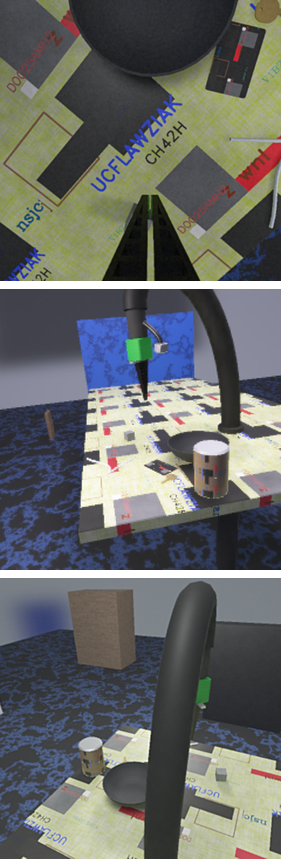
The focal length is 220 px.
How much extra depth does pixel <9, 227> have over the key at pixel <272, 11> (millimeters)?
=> Roughly 85 mm
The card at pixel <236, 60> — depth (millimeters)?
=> Roughly 277 mm
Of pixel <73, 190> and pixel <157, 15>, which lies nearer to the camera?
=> Pixel <157, 15>
